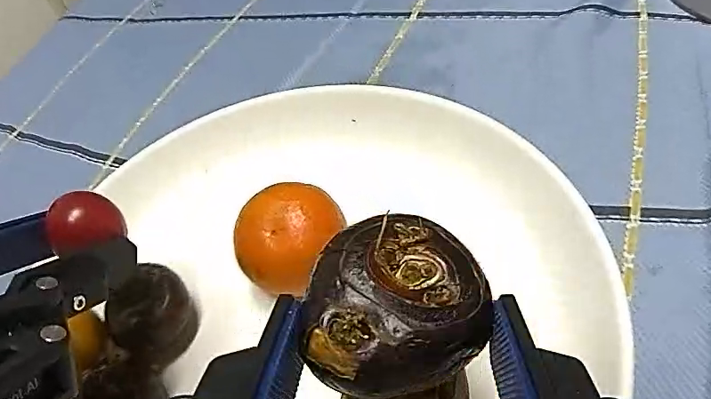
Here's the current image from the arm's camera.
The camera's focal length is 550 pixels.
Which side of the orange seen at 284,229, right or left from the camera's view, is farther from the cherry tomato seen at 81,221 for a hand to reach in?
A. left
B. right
B
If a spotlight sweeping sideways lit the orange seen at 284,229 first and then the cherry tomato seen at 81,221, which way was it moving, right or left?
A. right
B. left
B
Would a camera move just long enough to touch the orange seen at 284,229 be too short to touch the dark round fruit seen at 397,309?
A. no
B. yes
A
